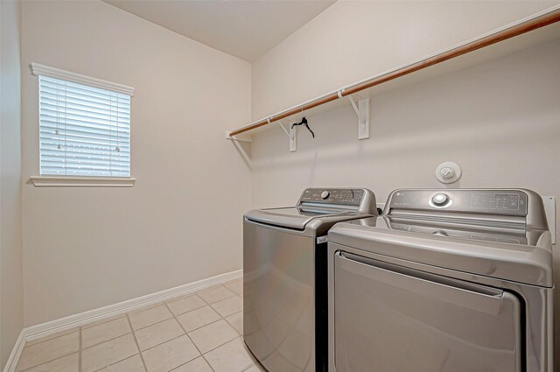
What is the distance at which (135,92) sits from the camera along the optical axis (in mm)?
2014

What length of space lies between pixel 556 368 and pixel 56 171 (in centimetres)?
300

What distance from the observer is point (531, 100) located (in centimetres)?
104

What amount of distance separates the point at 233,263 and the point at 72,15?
101 inches

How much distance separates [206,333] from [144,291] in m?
0.80

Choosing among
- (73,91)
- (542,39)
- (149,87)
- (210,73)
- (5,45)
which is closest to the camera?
(542,39)

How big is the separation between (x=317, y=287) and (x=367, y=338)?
26 cm

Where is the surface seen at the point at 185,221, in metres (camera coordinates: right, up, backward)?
(-0.94, -0.35, -2.30)

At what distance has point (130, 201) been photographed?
6.54 feet

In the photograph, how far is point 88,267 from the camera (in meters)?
1.81

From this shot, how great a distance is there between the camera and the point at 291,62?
89.0 inches

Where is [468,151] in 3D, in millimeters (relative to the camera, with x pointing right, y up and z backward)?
(990, 179, -1210)

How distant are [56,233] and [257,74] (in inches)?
93.7

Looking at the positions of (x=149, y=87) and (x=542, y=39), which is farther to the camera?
(x=149, y=87)

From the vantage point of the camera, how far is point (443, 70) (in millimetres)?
1231

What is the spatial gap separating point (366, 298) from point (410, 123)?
1.11 m

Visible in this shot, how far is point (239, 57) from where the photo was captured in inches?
106

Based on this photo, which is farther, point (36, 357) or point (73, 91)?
point (73, 91)

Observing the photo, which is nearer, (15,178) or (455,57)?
(455,57)

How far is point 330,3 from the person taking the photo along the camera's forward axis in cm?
189

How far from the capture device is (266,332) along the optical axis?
1.28 meters

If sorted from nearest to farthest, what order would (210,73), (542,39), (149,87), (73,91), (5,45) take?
1. (542,39)
2. (5,45)
3. (73,91)
4. (149,87)
5. (210,73)

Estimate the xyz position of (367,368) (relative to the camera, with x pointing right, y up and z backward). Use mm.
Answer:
(321, -671, -849)
